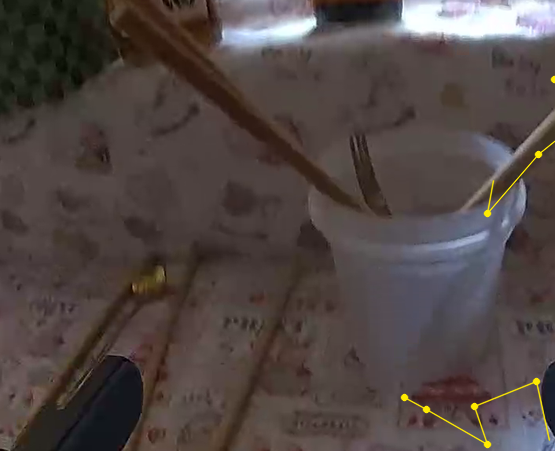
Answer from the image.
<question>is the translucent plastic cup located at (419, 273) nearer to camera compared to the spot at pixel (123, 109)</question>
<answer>yes</answer>
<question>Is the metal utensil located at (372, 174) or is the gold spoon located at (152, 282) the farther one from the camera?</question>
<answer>The gold spoon.</answer>
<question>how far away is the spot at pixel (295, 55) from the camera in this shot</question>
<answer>26.6 cm or so.</answer>
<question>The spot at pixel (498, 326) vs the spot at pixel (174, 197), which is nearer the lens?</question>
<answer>It looks like the spot at pixel (498, 326) is nearer.</answer>
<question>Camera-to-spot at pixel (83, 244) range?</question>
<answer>Maybe 37.5 cm.</answer>
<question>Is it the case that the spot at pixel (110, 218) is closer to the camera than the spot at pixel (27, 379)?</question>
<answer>no</answer>
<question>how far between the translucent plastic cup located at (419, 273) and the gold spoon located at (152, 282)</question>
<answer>It's about 20.7 cm.</answer>
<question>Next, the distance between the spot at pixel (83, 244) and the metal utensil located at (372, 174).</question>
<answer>About 25.4 cm, straight-line.</answer>
